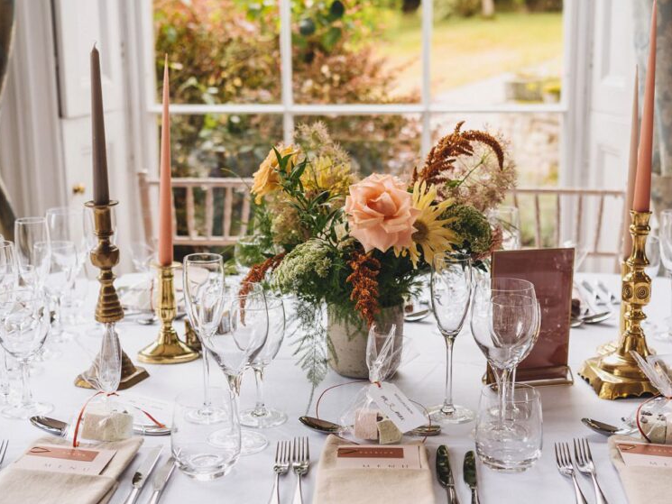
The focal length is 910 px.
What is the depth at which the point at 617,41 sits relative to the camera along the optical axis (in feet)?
10.1

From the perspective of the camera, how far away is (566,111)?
3.33 meters

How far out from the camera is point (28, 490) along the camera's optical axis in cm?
114

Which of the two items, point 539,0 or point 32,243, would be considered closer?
point 32,243

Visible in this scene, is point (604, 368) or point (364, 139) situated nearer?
point (604, 368)

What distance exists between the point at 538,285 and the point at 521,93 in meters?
2.40

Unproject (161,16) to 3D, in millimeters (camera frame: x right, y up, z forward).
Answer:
(-692, 938, 3660)

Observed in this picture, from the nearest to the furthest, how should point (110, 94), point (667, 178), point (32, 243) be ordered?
point (32, 243)
point (667, 178)
point (110, 94)

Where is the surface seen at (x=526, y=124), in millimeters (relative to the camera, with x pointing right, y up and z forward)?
(744, 497, 3521)

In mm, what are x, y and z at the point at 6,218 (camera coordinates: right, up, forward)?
(-1014, 104, 2879)

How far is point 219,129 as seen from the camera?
367 cm

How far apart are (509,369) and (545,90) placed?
8.36ft

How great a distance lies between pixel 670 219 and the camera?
1778 millimetres

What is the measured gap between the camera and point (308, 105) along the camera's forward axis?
11.5 feet

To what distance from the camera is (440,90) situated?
155 inches

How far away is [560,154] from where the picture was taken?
3413mm

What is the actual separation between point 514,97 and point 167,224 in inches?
96.8

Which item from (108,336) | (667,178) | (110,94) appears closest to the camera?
(108,336)

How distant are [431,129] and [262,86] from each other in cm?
71

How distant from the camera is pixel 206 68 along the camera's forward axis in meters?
3.70

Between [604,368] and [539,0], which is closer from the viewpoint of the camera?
[604,368]

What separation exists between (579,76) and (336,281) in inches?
87.4

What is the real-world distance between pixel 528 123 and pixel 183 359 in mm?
2251
